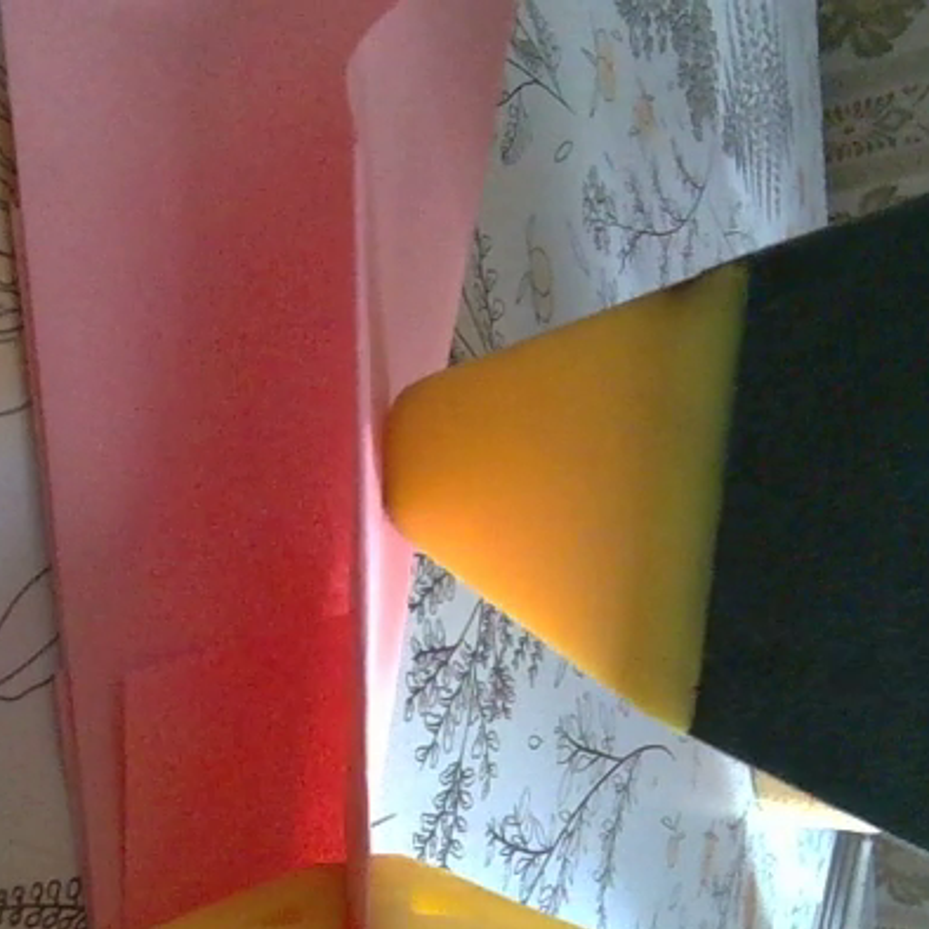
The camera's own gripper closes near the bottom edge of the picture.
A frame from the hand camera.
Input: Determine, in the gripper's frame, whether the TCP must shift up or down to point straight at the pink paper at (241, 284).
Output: Up
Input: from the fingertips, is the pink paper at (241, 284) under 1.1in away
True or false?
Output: False
